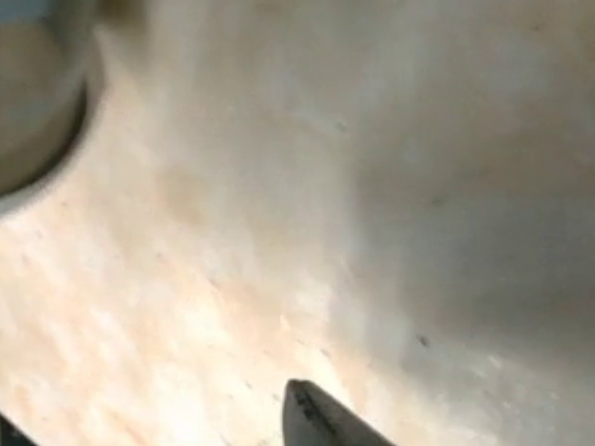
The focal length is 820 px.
Prompt: Check whether the distance from the camera to the surface at (441,369) exceeds 30 cm. Answer yes or no.
Response: no

Prompt: Check whether the distance from the camera to the surface at (142,318) exceeds 15 cm. Answer yes or no.
Response: yes

Prompt: Check whether the distance from the camera to the surface at (125,12) exceeds 36 cm. Answer yes or no.
Response: no

